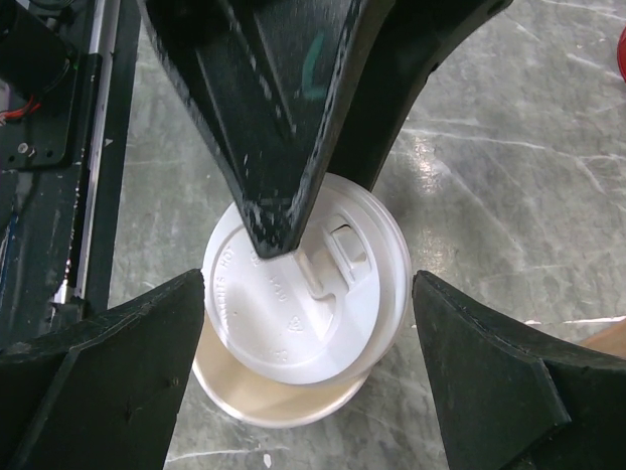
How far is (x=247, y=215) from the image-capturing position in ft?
0.390

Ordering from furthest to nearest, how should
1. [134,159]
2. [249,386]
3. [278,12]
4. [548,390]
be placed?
[134,159]
[249,386]
[278,12]
[548,390]

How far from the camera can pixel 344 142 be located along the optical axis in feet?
0.530

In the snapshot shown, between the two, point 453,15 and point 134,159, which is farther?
point 134,159

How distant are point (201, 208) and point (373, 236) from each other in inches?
8.30

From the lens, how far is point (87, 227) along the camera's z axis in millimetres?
344

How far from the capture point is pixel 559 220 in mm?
261

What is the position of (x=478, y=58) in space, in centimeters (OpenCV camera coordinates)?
(12.9, -13.7, 30.2)

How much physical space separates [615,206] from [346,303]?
224 millimetres

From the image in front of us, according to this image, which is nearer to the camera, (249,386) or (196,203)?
(249,386)

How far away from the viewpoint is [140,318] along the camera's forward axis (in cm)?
9.9

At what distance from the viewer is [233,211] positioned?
166 mm

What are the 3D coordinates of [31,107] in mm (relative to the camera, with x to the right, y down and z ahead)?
(-262, -119, 369)

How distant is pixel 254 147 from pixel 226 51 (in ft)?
0.090

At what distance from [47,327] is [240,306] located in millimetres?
250

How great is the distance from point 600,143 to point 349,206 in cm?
23.0

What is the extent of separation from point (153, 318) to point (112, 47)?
38.6cm

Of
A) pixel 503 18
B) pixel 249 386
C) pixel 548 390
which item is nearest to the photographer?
pixel 548 390

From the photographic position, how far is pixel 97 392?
0.081 meters

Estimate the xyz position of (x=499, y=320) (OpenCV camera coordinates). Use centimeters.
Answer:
(4.5, 2.1, 9.4)

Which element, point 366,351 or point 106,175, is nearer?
point 366,351

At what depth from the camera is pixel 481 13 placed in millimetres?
147

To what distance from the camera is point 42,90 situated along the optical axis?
36.6cm
